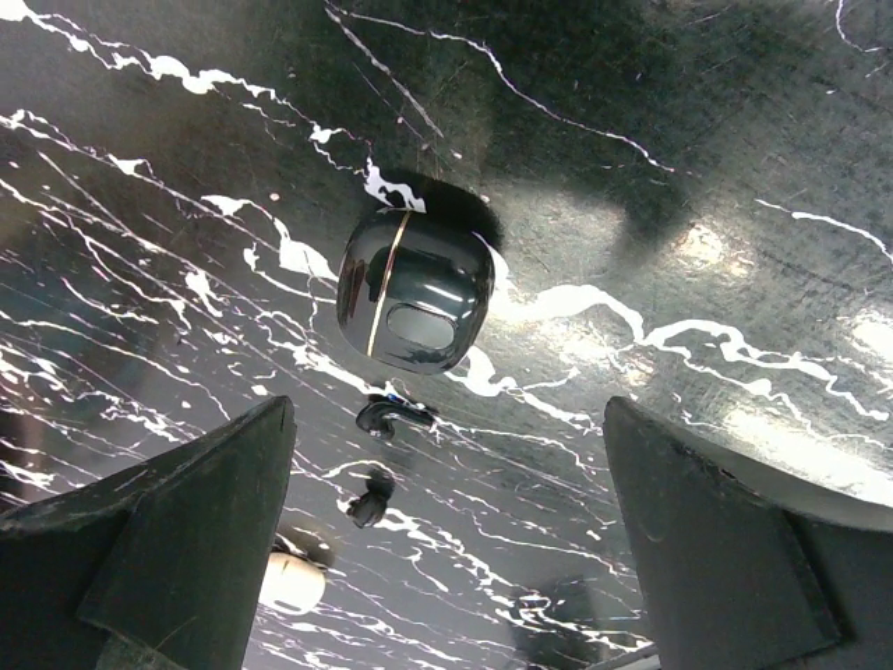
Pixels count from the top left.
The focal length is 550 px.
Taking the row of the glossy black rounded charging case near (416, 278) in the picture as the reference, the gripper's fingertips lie below it.
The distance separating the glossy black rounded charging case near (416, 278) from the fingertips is 0.037 m.
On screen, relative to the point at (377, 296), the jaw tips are lower.
